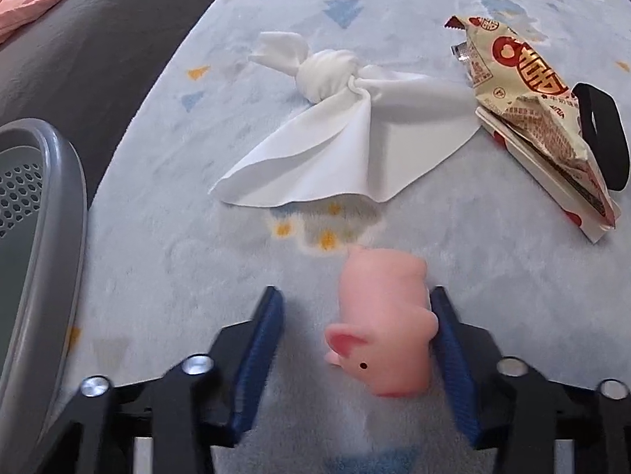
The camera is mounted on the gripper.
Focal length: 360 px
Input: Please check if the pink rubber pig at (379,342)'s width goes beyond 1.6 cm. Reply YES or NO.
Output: YES.
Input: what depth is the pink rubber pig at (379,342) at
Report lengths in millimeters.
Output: 91 mm.
